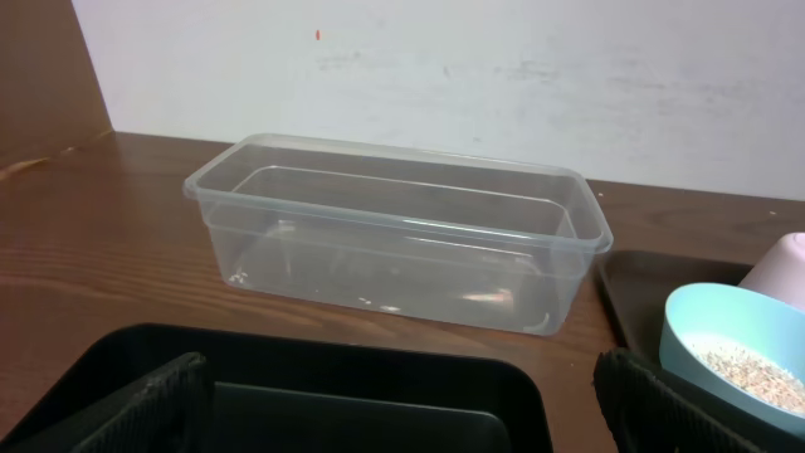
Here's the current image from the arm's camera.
Seen from the wrist camera, if a straight sideways move brings the gripper against the light-blue cup at (725,310), which side of the light-blue cup at (725,310), right or left, gets touched?
Options: left | right
Answer: left
If you read the image row by row starting at the top edge, which of the light-blue cup at (725,310) or the rice at (764,379) comes up first?
Options: the light-blue cup | the rice
Answer: the light-blue cup
Is the left half of the image free of the light-blue cup at (725,310)?
Options: yes | no
Answer: yes
